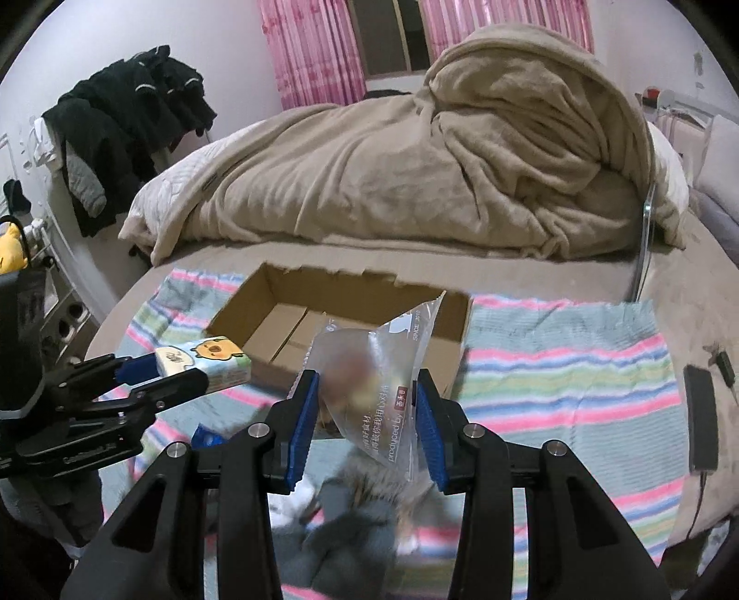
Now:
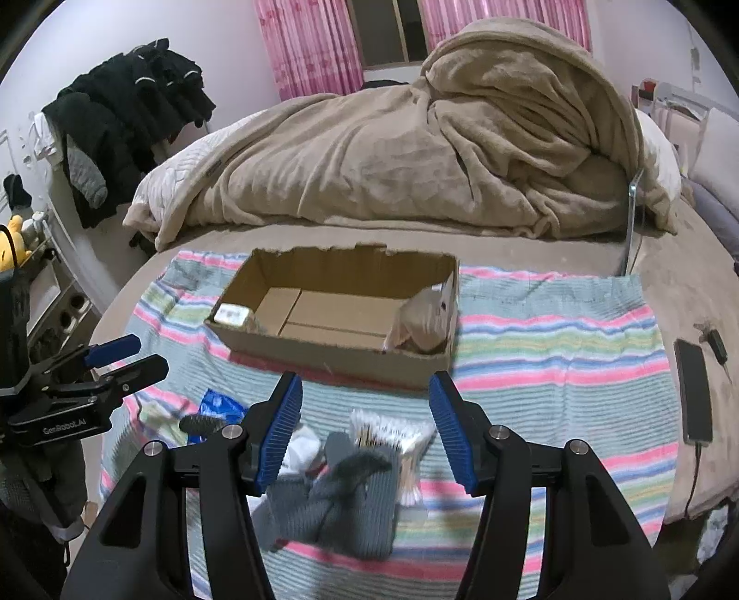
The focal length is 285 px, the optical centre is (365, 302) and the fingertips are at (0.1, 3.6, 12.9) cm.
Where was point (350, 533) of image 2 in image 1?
[345, 581]
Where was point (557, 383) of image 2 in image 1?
[567, 425]
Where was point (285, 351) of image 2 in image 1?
[277, 380]
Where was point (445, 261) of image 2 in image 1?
[457, 298]
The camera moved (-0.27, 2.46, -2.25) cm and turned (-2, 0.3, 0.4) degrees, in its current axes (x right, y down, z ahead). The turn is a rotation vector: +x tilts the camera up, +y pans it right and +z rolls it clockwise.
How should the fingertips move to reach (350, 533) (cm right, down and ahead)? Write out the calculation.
Same point in image 1: (345, 581)
Lens distortion: too large to triangulate
Estimated depth ≈ 14.9 cm
Right of the camera ≈ -1.1 cm
Down from the camera ≈ 16.0 cm
From the fingertips = (right, down, depth) − fingertips = (-1.1, 16.0, 14.9) − (0.1, 3.6, 12.9) = (-1.2, 12.4, 2.0) cm
Would closing now pinch that exact spot? no
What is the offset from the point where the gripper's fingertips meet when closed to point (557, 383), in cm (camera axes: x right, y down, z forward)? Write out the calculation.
Same point in image 1: (567, 425)
Lens distortion: too large to triangulate
Estimated depth ≈ 21.2 cm
Right of the camera ≈ 17.8 cm
Down from the camera ≈ 7.5 cm
From the fingertips = (right, down, depth) − fingertips = (17.8, 7.5, 21.2) − (0.1, 3.6, 12.9) = (17.7, 3.9, 8.3) cm
Would closing now pinch that exact spot? no
